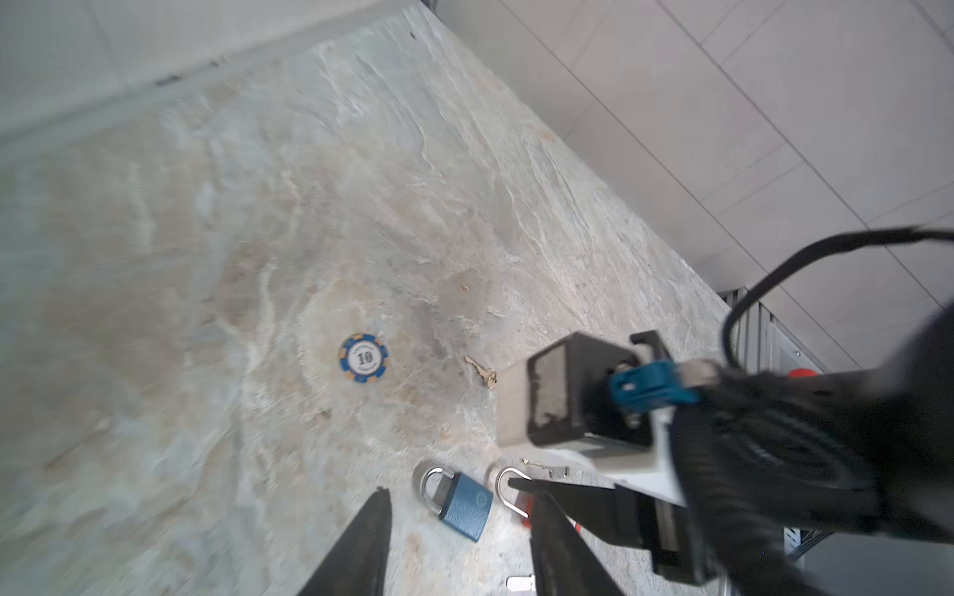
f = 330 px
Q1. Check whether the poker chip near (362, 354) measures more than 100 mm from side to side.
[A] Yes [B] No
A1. [B]

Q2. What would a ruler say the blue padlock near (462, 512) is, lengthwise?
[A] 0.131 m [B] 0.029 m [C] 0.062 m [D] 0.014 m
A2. [C]

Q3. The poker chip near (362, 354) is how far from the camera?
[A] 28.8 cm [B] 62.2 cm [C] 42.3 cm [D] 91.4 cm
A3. [A]

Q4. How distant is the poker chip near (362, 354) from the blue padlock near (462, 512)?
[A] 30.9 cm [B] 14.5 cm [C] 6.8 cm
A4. [B]

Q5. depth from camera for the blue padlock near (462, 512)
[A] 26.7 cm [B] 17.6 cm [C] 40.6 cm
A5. [A]

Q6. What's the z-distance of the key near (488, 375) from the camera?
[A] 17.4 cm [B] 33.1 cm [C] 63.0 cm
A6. [B]

